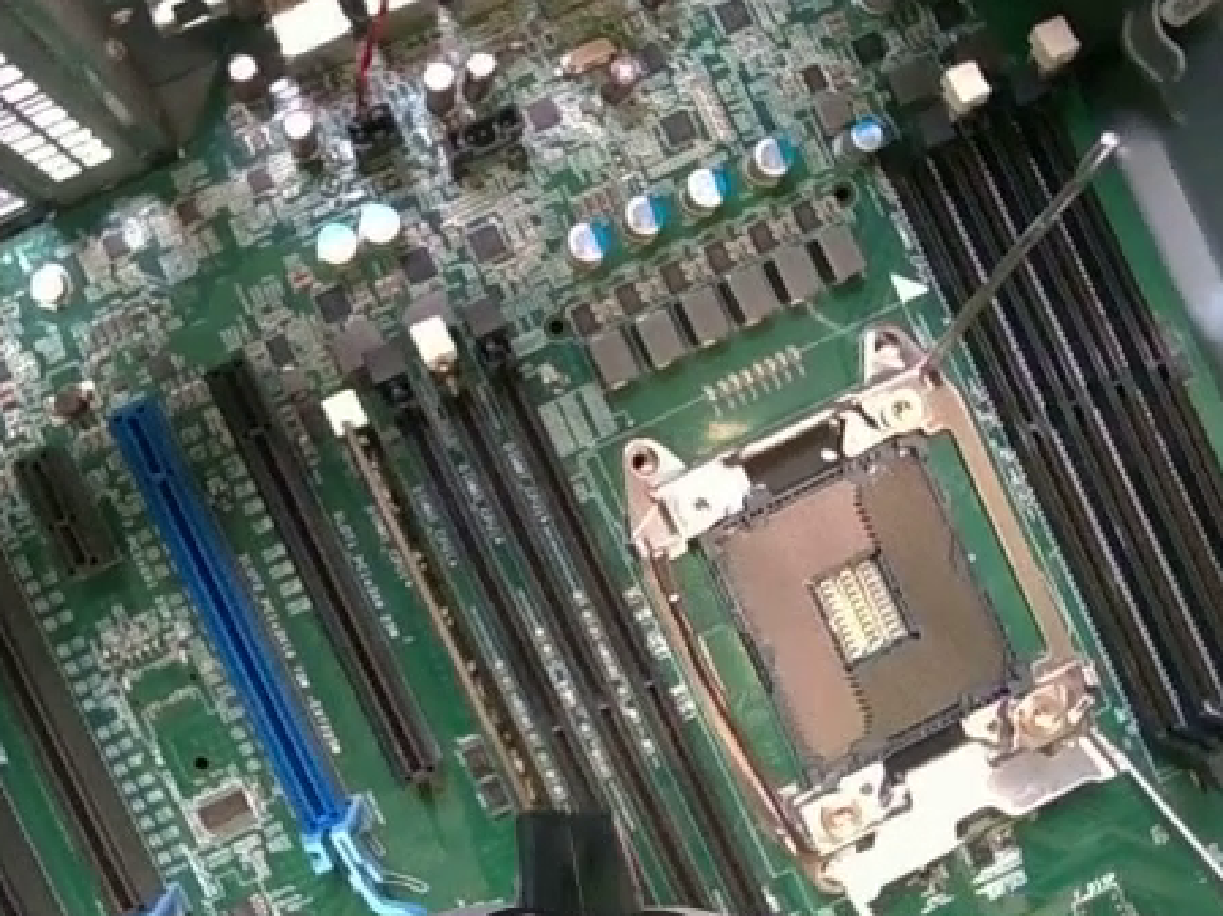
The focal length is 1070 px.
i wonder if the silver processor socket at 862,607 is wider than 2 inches Yes.
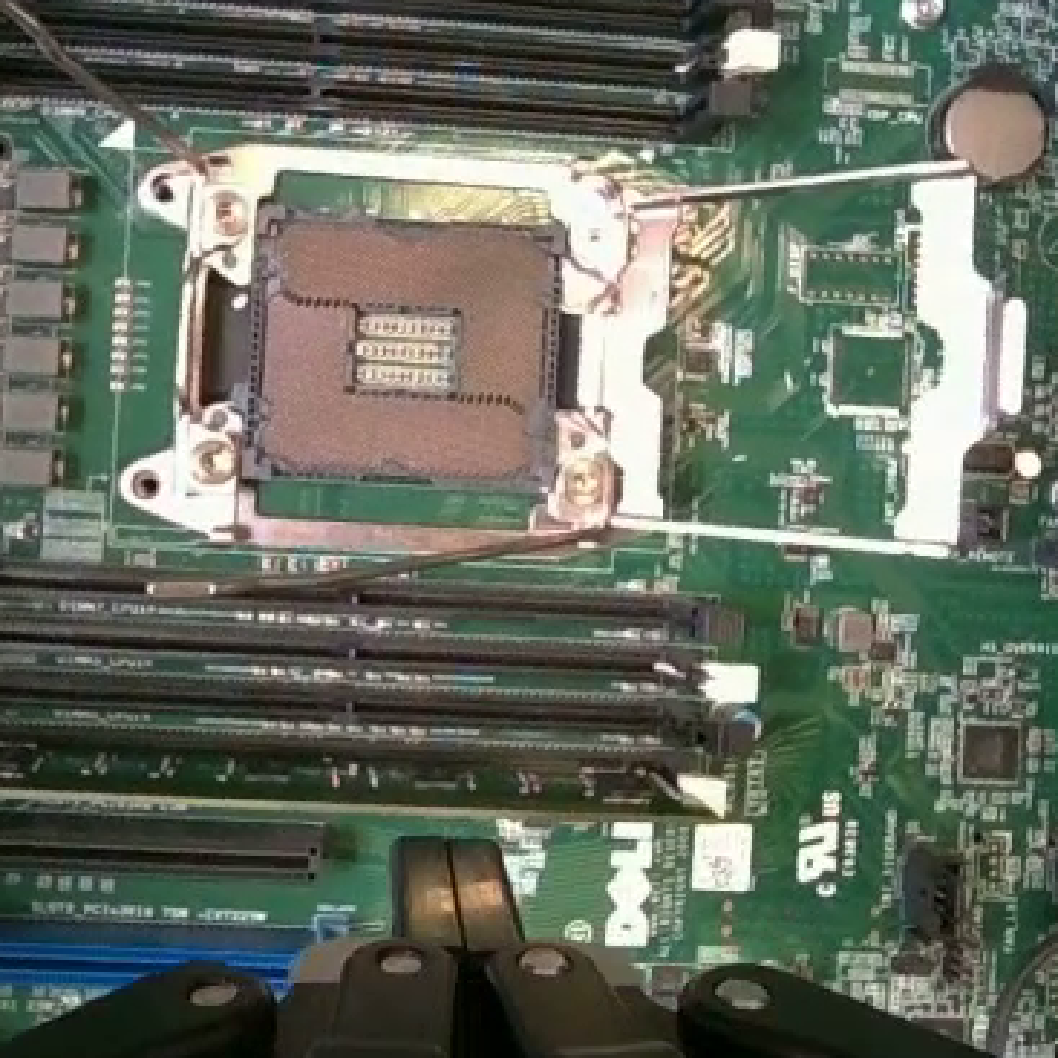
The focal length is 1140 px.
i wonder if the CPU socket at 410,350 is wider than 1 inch Yes.
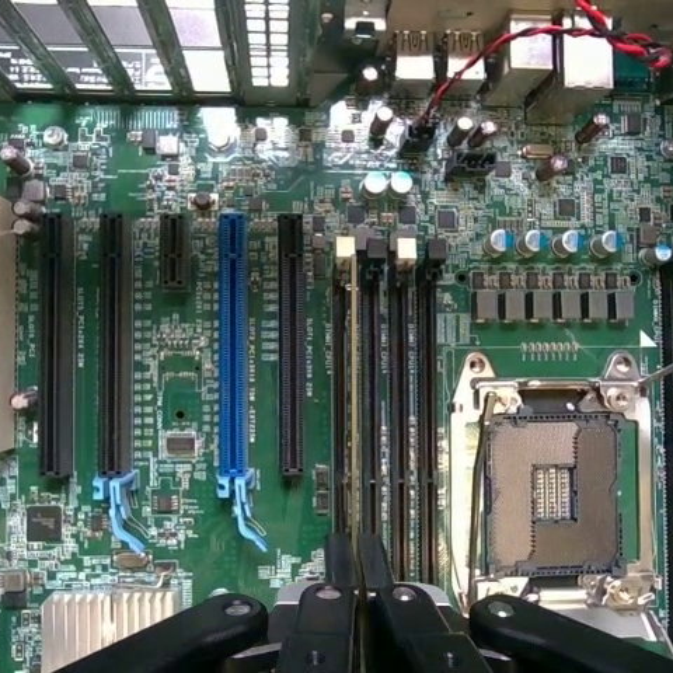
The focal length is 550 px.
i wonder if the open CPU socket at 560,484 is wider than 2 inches Yes.
